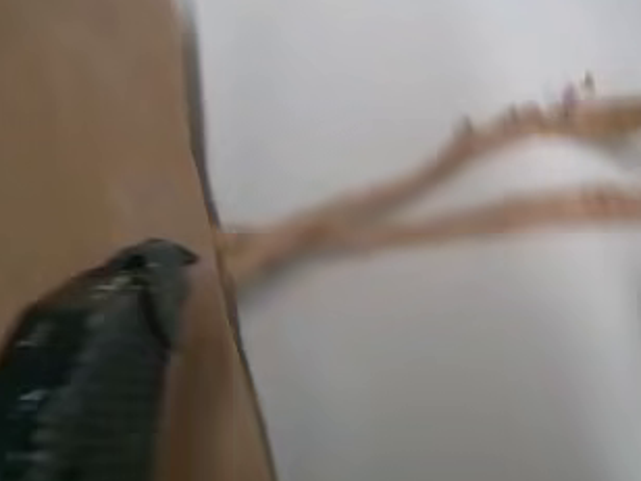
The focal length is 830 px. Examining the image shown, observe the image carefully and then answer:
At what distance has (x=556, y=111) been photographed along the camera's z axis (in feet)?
0.433

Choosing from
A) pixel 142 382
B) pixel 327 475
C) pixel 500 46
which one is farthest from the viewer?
pixel 500 46

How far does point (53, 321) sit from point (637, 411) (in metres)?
0.076

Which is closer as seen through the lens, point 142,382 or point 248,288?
point 142,382

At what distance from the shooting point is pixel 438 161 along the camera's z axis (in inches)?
5.25

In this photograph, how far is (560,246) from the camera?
0.404ft

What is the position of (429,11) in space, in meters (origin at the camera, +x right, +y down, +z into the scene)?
(0.020, -0.041, 0.146)

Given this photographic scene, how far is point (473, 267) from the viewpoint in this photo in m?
0.125

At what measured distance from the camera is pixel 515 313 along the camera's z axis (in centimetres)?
12.1

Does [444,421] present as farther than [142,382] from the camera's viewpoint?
Yes

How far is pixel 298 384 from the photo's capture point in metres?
0.122

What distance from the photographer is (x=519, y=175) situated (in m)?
0.129

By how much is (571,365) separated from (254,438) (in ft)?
0.151

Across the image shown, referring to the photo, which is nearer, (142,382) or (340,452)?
(142,382)

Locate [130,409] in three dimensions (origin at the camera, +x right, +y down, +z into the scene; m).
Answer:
(-0.019, 0.017, 0.084)

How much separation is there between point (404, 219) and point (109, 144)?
0.046 meters

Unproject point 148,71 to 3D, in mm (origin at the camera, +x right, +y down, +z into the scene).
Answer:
(-29, -28, 139)

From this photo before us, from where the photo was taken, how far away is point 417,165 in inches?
5.27

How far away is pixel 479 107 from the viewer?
136mm

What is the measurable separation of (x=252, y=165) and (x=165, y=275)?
0.047 m

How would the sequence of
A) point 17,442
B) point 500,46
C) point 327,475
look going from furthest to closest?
point 500,46
point 327,475
point 17,442
